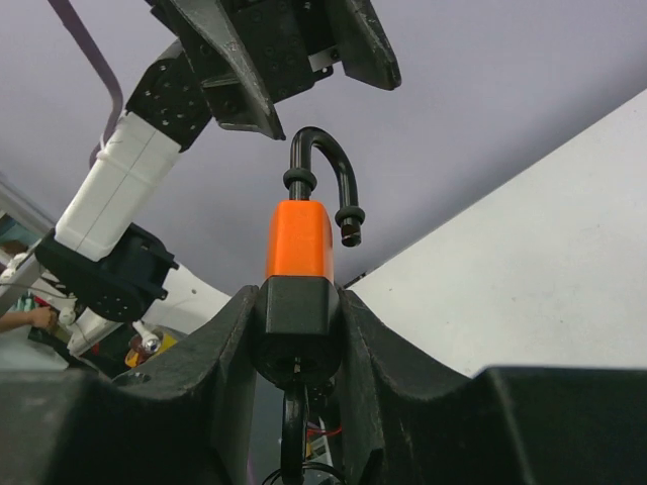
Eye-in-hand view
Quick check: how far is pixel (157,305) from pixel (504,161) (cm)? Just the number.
65.6

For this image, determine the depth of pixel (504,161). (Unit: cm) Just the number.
81.8

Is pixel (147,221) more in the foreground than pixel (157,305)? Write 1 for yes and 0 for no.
0

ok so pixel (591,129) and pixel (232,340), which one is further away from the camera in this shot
pixel (591,129)

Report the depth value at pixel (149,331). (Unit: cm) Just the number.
102.8

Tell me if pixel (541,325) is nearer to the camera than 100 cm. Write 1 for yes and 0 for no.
1

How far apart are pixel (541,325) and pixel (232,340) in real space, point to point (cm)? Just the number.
56.4

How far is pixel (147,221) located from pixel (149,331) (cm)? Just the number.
38.5

